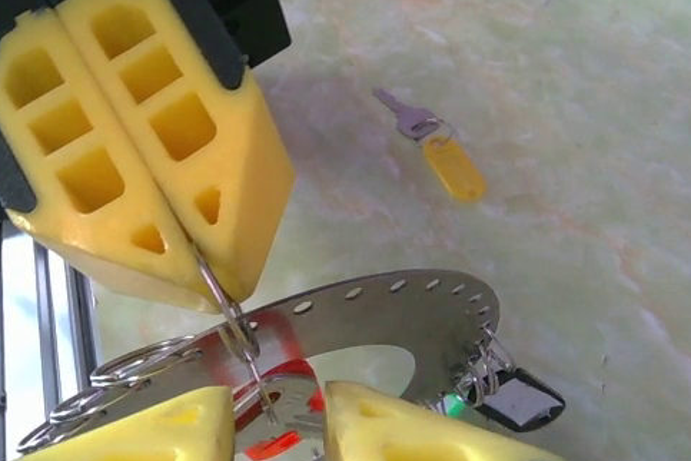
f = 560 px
L/R offset to the yellow-tagged key at (437, 153) from the tips?
(A) 10 cm to the left
(B) 10 cm to the right
(B)
How far ahead along the tool axis is the yellow-tagged key at (437, 153) from the TCP?
(A) 36 cm
(B) 24 cm
(B)
